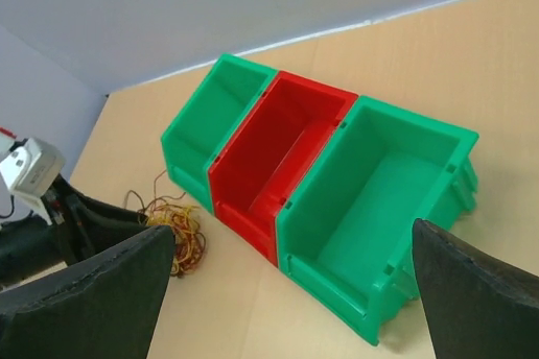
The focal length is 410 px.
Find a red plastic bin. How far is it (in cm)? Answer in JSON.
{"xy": [279, 139], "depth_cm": 48.7}
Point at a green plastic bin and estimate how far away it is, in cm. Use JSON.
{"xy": [393, 167], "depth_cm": 41.8}
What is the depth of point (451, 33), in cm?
46.8
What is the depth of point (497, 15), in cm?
44.7
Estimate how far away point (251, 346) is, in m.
0.41
